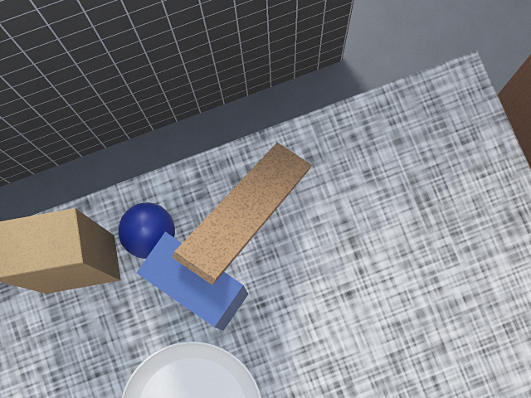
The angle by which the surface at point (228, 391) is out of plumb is 90 deg.
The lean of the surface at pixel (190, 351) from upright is 57 deg.
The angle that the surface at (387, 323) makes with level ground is 0 deg.
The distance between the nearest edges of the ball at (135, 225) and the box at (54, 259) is 0.4 inches.
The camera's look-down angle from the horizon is 79 deg.
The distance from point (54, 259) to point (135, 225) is 4.9 inches.
